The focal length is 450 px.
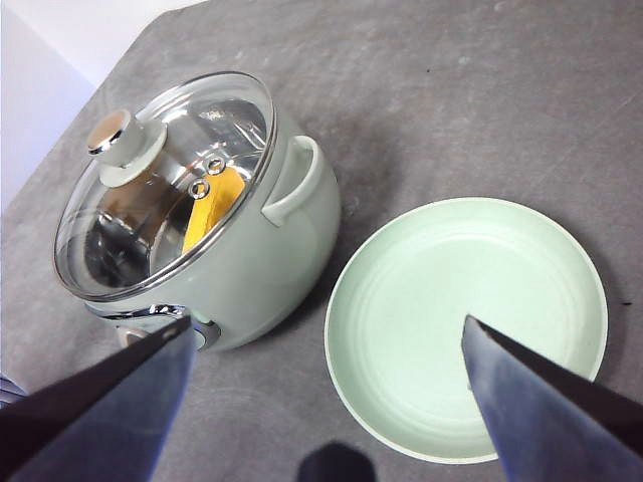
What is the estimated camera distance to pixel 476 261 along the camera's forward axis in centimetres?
36.0

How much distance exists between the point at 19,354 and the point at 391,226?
529 mm

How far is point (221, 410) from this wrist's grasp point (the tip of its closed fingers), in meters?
0.057

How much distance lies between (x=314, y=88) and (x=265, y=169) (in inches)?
11.89

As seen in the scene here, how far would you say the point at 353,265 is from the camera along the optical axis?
0.390 meters

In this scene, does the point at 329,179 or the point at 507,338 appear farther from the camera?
the point at 329,179

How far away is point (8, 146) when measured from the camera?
119.3cm

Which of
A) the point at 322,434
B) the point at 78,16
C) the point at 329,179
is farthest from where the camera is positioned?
the point at 78,16

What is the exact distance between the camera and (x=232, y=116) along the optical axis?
0.438m

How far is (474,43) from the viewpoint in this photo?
1.642 feet

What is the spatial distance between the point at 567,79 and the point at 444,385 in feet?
0.982

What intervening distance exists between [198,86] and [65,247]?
19.0 centimetres

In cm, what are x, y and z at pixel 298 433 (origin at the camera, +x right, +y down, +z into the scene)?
(-0.7, 4.2, 9.9)

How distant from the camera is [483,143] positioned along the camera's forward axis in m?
0.425

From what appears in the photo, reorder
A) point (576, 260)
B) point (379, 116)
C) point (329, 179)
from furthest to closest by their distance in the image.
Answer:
point (379, 116)
point (329, 179)
point (576, 260)

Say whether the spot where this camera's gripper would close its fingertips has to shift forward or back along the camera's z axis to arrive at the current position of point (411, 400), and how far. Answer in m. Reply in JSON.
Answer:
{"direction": "back", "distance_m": 0.049}

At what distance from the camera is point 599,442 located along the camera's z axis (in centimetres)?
5.5

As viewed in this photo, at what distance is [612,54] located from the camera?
40.7 centimetres

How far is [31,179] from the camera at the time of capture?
90.8cm

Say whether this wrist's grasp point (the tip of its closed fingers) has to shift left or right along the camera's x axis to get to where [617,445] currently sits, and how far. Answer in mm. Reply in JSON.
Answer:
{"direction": "right", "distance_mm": 37}

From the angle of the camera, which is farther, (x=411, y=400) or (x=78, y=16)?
(x=78, y=16)

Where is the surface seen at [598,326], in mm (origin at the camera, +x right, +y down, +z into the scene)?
(167, 54, 283)

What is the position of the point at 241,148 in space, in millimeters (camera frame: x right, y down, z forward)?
(-88, -92, 455)

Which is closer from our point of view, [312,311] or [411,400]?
[411,400]

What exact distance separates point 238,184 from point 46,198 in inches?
21.96

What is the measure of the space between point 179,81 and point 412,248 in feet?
2.017

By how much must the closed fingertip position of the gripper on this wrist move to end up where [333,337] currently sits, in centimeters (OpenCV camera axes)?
(0.3, 5.3, 22.9)
